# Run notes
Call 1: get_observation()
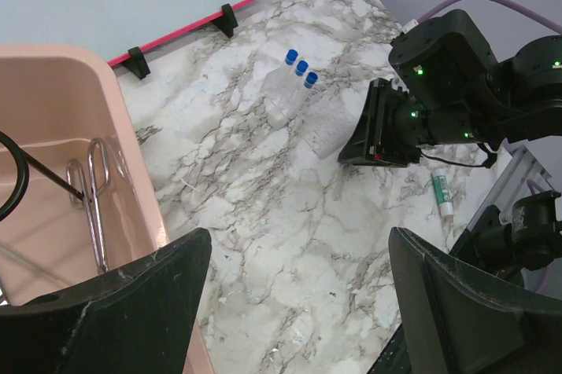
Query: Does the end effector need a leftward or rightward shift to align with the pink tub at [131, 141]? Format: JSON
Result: {"value": "left"}
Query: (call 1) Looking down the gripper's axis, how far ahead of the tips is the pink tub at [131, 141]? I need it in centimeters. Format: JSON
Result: {"value_cm": 9.7}
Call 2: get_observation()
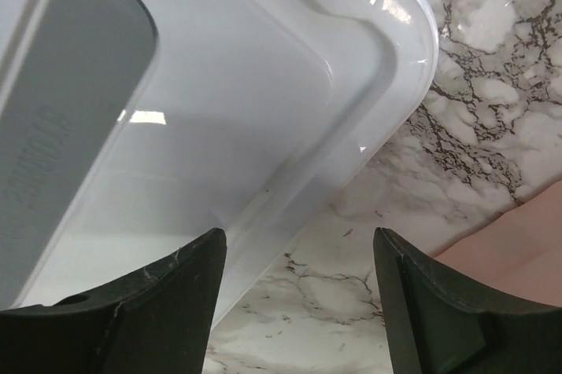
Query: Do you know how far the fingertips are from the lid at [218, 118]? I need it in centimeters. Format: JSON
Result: {"value_cm": 6.1}
